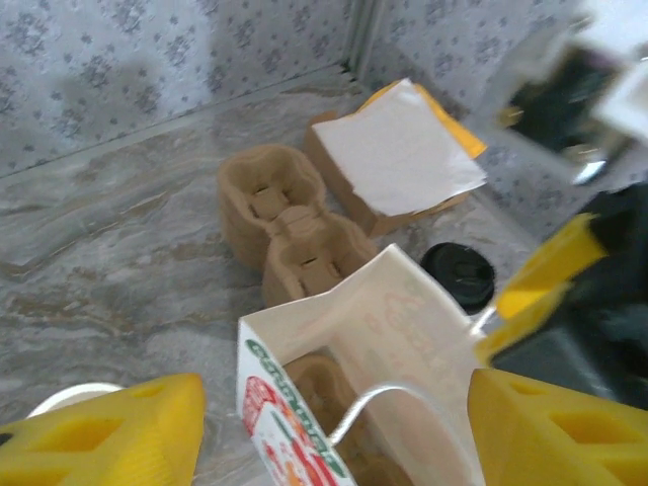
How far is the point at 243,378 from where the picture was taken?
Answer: 0.295 meters
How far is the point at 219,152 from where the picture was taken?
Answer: 0.621 meters
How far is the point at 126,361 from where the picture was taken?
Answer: 0.436 meters
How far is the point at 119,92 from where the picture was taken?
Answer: 0.567 meters
